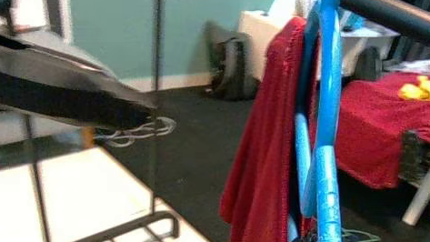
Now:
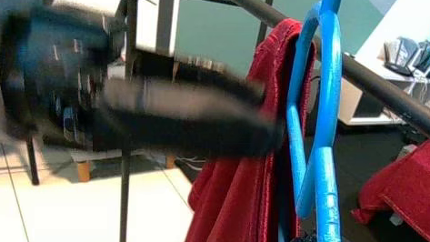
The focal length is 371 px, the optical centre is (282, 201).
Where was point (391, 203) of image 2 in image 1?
hidden
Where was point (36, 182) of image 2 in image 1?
out of view
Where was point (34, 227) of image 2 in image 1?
out of view
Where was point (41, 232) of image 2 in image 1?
out of view
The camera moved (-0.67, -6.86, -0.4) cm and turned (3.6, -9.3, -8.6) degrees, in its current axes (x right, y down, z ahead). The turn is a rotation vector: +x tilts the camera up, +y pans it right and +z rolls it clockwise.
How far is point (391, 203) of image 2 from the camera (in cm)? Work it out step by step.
In image 1: hidden, so can't triangulate
Estimated depth: about 144.1 cm
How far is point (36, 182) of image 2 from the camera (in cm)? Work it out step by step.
In image 1: out of view, so can't triangulate
Estimated depth: about 132.6 cm
